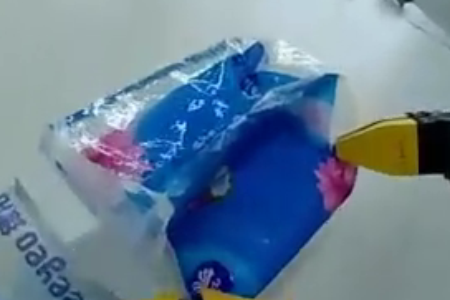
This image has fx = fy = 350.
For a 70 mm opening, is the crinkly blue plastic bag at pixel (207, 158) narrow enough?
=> No.
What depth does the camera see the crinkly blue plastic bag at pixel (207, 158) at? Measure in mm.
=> 134 mm.
